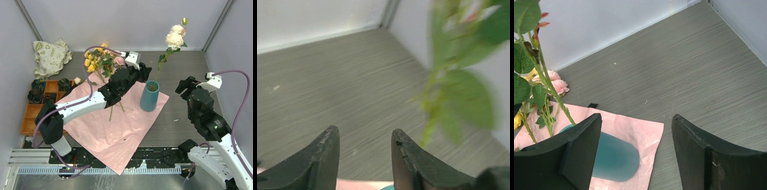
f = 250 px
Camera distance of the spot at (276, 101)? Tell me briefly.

The camera is 48.7 centimeters from the spot at (276, 101).

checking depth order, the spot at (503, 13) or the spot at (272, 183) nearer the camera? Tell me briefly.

That's the spot at (272, 183).

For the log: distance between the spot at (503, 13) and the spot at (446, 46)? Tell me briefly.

It's about 2.9 centimeters.

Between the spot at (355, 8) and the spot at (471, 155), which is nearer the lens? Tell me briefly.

The spot at (471, 155) is in front.

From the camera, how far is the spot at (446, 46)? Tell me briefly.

It's roughly 13.3 centimeters from the lens.

